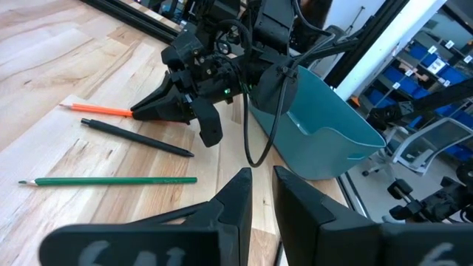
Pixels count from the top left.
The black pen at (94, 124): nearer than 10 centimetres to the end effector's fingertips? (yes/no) no
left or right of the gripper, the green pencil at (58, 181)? My answer: left.
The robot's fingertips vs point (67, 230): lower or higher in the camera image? In the camera image, the robot's fingertips appear higher than point (67, 230).
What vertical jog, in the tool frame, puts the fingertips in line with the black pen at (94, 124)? Go 3.2 centimetres down.
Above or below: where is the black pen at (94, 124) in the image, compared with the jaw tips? The black pen at (94, 124) appears above the jaw tips in the image.
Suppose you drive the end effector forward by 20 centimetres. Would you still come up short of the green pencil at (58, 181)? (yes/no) no
